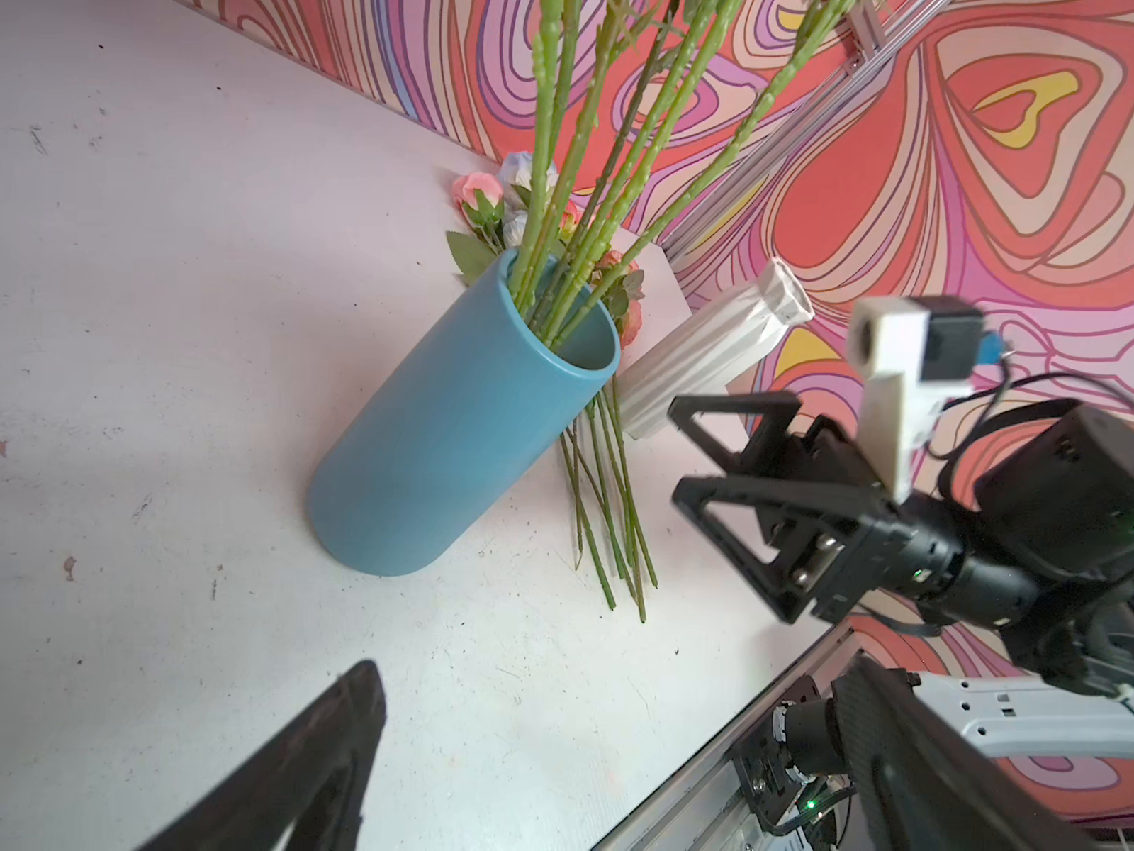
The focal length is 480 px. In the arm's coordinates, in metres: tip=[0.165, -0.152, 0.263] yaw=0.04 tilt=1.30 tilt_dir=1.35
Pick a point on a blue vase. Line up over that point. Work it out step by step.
Blue vase: at (478, 400)
Where the gripper would land: (260, 793)
Gap right in the image ≈ -0.011 m (as if seen from straight overhead; perspective puts the point's pixel right of the landing spot)
Gap up in the image ≈ 0.118 m
Image right, in the arm's axes = (cos(yaw), sin(yaw)) = (cos(0.04), sin(0.04)) = (0.999, 0.040)
Image up, in the arm's axes = (-sin(yaw), cos(yaw)) = (-0.040, 0.999)
Move = gap right * image right + gap up * image up = -0.011 * (0.999, 0.040) + 0.118 * (-0.040, 0.999) = (-0.016, 0.117) m
Target = tip + move = (0.165, -0.152) + (-0.016, 0.117) = (0.149, -0.035) m
Length of the move = sqrt((-0.016)^2 + 0.117^2) = 0.118 m
Lined up already (within 0.02 m)? 0.118 >= 0.02, so no
